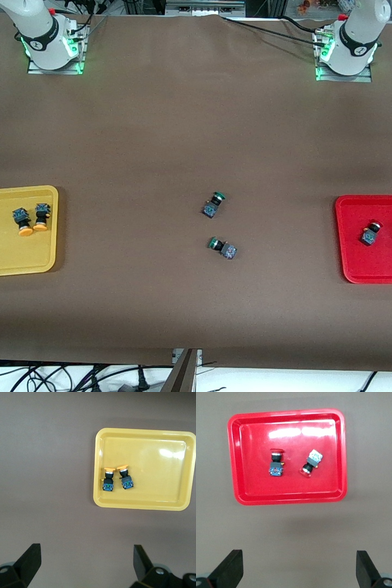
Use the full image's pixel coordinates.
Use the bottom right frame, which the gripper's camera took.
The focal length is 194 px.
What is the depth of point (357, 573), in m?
0.147
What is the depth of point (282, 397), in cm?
55.9
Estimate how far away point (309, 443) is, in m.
0.574
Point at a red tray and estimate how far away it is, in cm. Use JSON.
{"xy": [251, 495], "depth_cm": 60.3}
